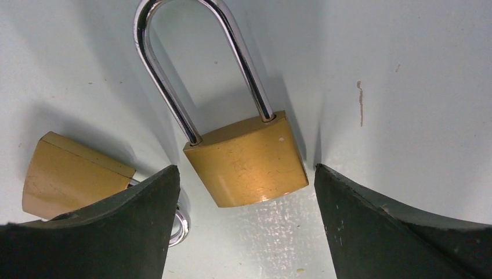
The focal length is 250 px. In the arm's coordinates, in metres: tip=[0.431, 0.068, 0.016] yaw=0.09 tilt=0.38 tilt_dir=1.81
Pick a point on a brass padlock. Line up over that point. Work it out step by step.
Brass padlock: at (245, 159)
Spot straight below the gripper: (247, 169)
Error right in the image ≈ 0.001 m
Error up in the image ≈ 0.019 m
Image right, in the arm's axes = (cos(yaw), sin(yaw)) = (cos(0.09), sin(0.09)) = (0.996, 0.090)
Image up, in the arm's axes = (-sin(yaw), cos(yaw)) = (-0.090, 0.996)
Move = error right * image right + error up * image up = 0.001 * (0.996, 0.090) + 0.019 * (-0.090, 0.996) = (-0.001, 0.019) m
New position = tip + move = (0.431, 0.068) + (-0.001, 0.019) = (0.430, 0.087) m
Length of the move = sqrt((-0.001)^2 + 0.019^2) = 0.019 m
Lined up to begin with (within 0.02 m)? 0.019 < 0.02, so yes
